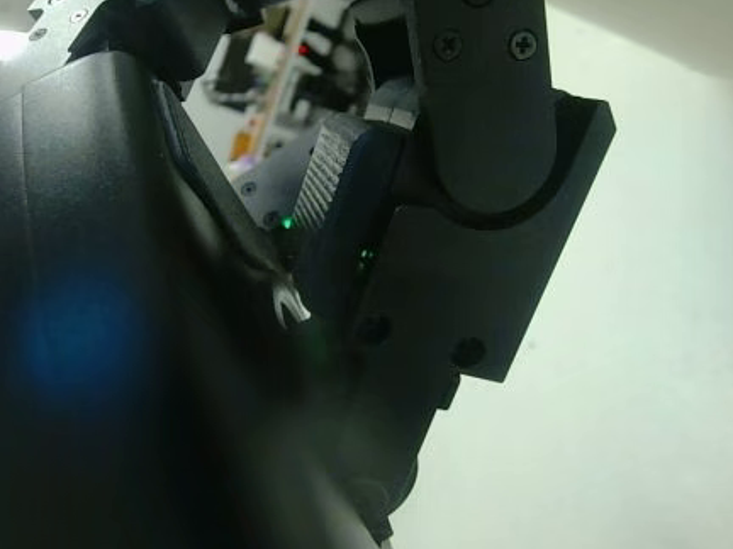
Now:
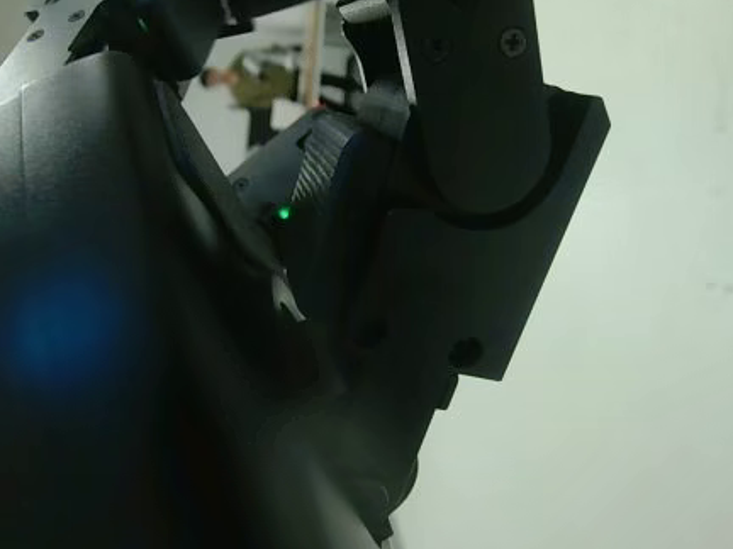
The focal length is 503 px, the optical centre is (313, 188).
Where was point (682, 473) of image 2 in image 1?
[456, 503]
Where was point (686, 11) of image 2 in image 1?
[599, 60]
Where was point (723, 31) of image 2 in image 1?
[620, 92]
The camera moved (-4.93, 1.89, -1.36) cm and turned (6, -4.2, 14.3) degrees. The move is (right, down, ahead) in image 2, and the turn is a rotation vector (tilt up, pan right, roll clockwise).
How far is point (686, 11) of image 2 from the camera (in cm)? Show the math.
In image 1: (599, 60)
Lens distortion: small
Without the rotation = (599, 60) rotated by (-6, 4.2, -14.3) degrees = (605, 39)
Shift in x = 605 - 686 = -81 px
Pixels from centre = 605 - 313 = 292 px
Depth = (focal length * move right - pixels from centre * move ahead) / shift = (503 * (-4.93) - 292 * (-1.36)) / (-81) = (-2479.79 - (-397.12)) / (-81) = -2082.67 / (-81) = 25.7 cm
